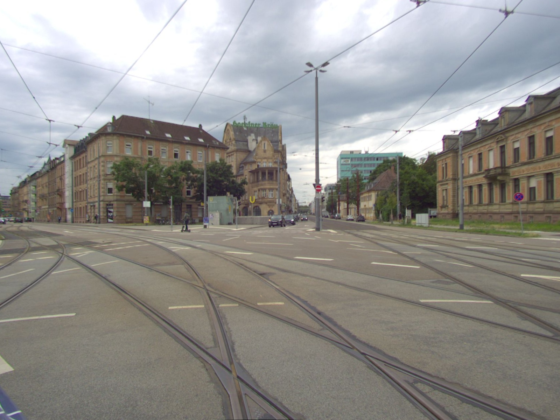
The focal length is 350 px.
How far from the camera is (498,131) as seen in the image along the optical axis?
4238 cm

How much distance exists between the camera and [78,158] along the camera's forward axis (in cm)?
7115

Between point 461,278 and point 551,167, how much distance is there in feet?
114

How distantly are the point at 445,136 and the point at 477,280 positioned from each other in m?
56.3

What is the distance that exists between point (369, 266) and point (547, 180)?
35350mm

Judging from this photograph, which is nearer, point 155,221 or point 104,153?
point 155,221

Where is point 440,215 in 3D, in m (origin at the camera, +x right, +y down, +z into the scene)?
(26.35, 0.84, 58.95)

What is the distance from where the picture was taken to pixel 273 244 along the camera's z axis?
58.1 feet

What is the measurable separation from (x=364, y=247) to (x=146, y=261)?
31.5ft

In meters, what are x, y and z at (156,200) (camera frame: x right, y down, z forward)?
(-19.88, -1.48, 55.05)

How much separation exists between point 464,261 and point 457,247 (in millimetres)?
4944

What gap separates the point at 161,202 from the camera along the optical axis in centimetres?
6432

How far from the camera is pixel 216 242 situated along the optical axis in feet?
66.6

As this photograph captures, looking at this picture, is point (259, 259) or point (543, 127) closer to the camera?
point (259, 259)

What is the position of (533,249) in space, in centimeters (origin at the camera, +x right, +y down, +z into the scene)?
(1023, 156, 1467)

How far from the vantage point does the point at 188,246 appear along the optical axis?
18102mm

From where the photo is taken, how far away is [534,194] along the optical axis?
37.8 metres

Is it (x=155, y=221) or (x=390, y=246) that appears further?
(x=155, y=221)

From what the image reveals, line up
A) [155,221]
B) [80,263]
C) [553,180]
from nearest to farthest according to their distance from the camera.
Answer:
1. [80,263]
2. [553,180]
3. [155,221]

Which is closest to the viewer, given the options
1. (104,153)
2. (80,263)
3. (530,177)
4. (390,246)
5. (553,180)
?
(80,263)

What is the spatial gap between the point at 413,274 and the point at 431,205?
67117mm

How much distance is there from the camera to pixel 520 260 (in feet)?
36.6

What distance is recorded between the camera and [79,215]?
70999 millimetres
